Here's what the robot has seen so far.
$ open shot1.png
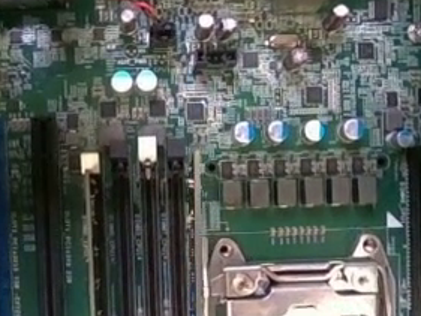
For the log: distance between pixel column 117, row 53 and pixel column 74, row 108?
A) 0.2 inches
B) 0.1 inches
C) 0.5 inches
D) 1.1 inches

D

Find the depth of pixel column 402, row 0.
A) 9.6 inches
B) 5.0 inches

A

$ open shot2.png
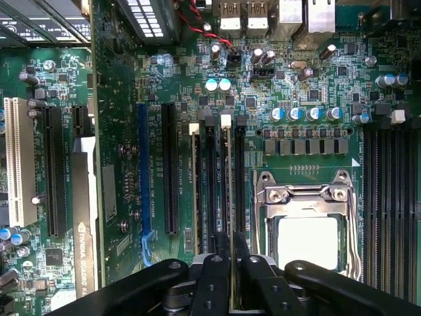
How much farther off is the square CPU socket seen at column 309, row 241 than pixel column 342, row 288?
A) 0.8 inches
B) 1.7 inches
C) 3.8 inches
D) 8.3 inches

C

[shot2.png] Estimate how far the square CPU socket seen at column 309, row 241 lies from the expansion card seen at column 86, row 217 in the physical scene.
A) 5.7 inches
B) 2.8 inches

A

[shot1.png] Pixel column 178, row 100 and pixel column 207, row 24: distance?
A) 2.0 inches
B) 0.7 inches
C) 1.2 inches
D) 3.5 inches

C

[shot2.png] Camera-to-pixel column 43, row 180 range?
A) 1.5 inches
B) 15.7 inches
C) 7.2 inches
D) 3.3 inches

C

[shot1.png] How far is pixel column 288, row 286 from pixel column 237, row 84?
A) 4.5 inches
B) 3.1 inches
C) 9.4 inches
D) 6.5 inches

B

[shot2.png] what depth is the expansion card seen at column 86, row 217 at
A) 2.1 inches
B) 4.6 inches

B

